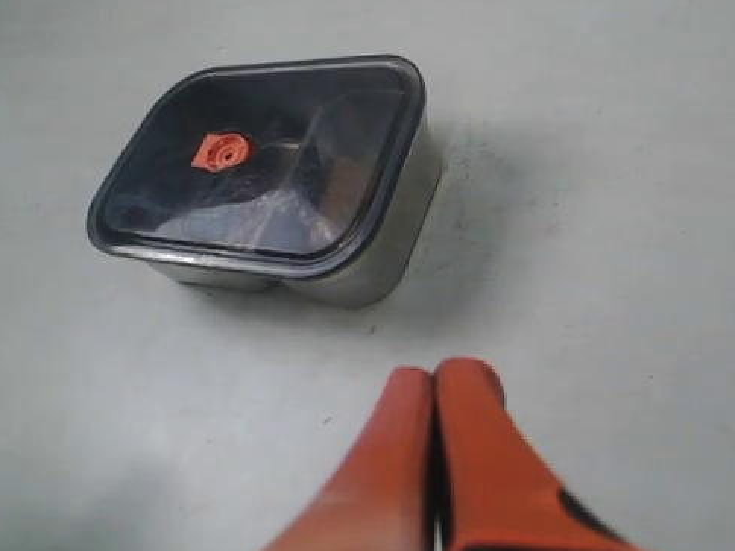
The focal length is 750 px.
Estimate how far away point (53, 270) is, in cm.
58.8
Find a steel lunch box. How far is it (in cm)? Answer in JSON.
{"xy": [388, 243], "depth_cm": 42.6}
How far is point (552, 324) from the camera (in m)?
0.409
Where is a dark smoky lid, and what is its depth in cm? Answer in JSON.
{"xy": [261, 154], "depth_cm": 46.7}
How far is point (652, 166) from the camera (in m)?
0.444
